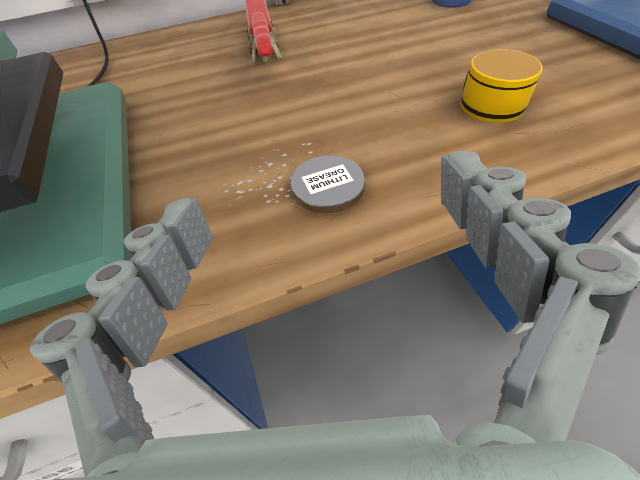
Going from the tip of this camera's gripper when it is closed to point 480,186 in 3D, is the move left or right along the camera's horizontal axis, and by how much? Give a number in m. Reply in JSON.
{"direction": "right", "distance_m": 0.054}

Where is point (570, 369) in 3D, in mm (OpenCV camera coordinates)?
(47, 24, 64)

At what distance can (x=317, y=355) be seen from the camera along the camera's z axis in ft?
3.545

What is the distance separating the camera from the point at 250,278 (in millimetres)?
321

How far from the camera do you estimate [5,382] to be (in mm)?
278

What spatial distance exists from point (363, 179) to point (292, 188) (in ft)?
0.254

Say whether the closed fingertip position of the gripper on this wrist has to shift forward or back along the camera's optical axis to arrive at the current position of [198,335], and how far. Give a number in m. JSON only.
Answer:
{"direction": "forward", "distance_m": 0.163}

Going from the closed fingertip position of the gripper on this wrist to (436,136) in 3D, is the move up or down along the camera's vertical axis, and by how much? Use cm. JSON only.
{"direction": "up", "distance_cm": 11.3}

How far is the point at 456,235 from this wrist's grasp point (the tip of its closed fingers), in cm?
24.2

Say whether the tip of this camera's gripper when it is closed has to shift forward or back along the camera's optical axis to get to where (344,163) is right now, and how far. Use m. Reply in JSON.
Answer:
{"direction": "forward", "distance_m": 0.245}

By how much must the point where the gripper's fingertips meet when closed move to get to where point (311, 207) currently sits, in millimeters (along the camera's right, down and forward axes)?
(-8, -19, 213)

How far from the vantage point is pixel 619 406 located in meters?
0.934

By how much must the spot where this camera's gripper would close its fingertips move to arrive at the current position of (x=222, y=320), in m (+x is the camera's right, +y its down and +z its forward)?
(-0.086, 0.086, 0.159)

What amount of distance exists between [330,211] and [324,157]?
7.9 cm

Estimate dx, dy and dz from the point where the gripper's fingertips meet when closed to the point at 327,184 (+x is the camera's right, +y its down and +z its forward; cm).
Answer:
(0.9, -4.5, 22.6)

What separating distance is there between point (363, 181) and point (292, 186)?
3.03 inches

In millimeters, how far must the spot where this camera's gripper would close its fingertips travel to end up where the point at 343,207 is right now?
214

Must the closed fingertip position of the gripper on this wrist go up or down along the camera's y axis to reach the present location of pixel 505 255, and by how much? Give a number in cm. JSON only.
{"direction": "down", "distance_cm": 1.9}

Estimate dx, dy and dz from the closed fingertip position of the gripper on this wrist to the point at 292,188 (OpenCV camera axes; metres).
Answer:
(-0.029, -0.041, 0.227)

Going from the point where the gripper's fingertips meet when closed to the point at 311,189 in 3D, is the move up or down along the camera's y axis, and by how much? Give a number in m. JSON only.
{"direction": "up", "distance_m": 0.039}
